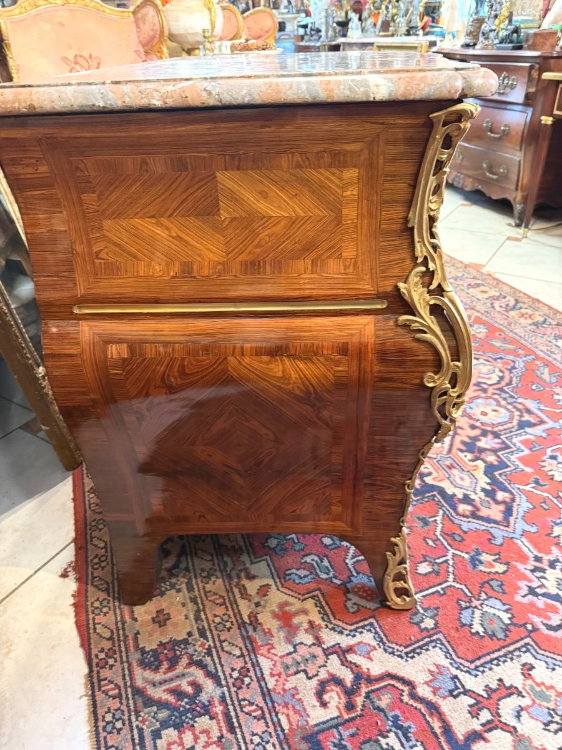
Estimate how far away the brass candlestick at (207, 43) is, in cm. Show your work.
Endpoints: (208, 29), (209, 55)
Actual size ≈ 8.9 cm
Apparent size = sqrt((209 - 208)^2 + (55 - 29)^2) = 26 px
Focal length ≈ 500 px
Distance = focal length * actual size / apparent size = 500 * 8.9 / 26 = 171.2 cm
